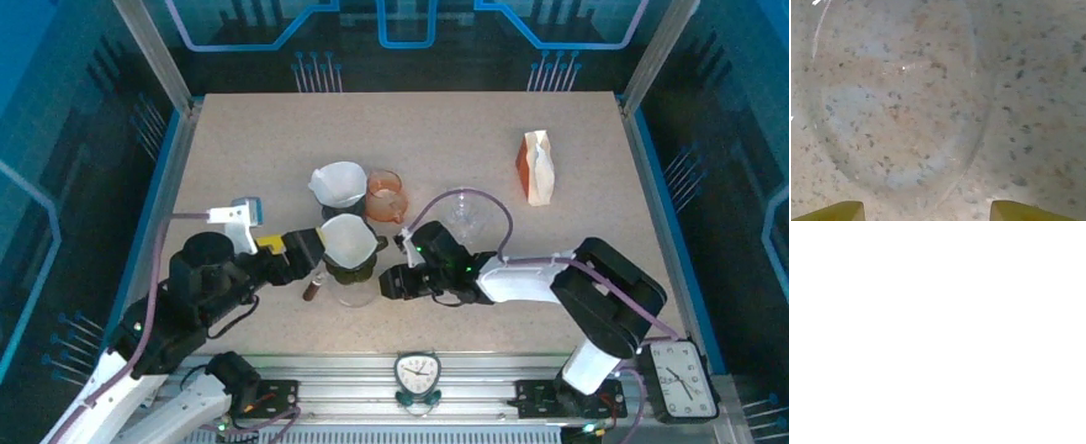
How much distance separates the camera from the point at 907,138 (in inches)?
5.79

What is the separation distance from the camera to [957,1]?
0.437ft

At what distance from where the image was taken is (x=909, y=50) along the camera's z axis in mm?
146

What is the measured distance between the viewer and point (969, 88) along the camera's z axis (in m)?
0.131

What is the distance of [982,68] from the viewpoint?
128 millimetres

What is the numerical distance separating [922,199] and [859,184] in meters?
0.032

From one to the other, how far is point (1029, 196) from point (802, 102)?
117 millimetres

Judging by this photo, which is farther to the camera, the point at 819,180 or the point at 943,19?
the point at 819,180

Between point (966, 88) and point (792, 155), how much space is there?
10.6cm

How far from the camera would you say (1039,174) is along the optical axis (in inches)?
4.65

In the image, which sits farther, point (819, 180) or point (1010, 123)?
point (819, 180)

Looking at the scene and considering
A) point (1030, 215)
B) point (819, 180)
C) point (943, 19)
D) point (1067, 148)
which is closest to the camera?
point (1030, 215)

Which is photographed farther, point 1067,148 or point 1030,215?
point 1067,148

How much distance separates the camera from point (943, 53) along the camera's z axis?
0.137 meters

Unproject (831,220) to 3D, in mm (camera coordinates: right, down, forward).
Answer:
(-21, 22, 81)

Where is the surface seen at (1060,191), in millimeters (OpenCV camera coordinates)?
(33, 22, 115)

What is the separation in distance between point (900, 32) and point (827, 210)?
0.081 meters

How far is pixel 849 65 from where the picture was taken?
165 mm

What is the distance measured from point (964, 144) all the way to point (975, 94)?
17 millimetres

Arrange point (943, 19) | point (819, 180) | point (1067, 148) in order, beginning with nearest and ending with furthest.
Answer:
point (1067, 148), point (943, 19), point (819, 180)

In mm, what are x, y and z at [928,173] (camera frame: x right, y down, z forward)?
(-4, 22, 142)

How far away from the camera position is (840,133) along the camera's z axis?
0.169m
